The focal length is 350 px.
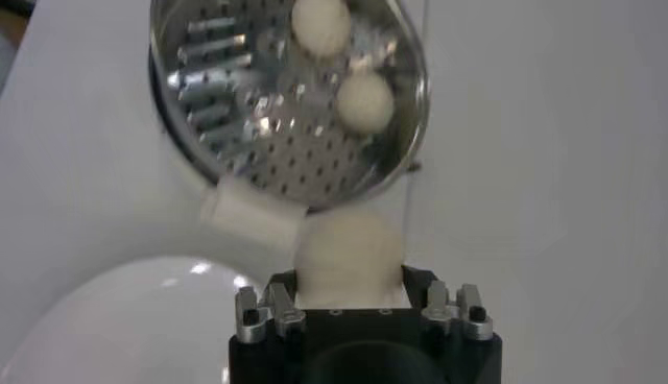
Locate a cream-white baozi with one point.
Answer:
(347, 257)

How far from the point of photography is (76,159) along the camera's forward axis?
415 mm

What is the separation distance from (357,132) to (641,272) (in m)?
0.94

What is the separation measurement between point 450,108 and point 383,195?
10.00 inches

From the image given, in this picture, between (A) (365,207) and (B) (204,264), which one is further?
(A) (365,207)

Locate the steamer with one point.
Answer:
(210, 105)

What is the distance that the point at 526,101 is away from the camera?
808mm

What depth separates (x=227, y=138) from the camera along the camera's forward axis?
0.36 meters

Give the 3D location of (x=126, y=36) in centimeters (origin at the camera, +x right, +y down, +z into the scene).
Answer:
(-28.3, -21.9, 45.8)

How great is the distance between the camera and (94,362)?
15.43 inches

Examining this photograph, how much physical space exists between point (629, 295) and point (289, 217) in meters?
0.99

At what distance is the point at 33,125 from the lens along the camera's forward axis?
1.311ft

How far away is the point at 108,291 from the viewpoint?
39.7cm

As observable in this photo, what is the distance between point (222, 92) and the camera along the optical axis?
14.19 inches

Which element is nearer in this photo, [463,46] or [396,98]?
[396,98]

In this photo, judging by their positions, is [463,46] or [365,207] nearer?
[365,207]

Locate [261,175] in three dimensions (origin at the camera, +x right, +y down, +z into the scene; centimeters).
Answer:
(-8.1, -2.4, 37.0)

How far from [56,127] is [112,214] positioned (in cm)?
12.0

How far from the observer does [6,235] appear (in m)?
0.38
